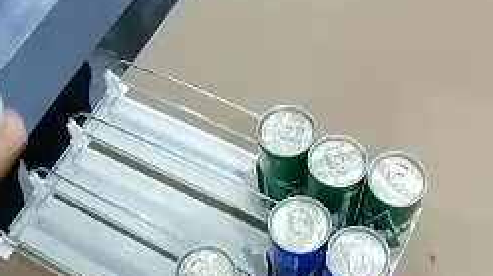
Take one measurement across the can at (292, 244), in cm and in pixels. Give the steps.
Actual size ≈ 4.2 cm
Edges: (272, 239), (322, 252)
Size in pixels = √((322 - 272)² + (252 - 239)²) = 52 px
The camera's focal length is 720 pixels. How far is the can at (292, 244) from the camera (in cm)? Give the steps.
Distance = focal length × actual size / size in pixels = 720 × 4.2 / 52 = 58.2 cm
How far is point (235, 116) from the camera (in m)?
0.79
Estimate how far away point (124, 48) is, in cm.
191.4
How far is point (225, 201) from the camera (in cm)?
74.4
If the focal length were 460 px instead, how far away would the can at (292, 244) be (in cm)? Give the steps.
Distance = focal length × actual size / size in pixels = 460 × 4.2 / 52 = 37.2 cm
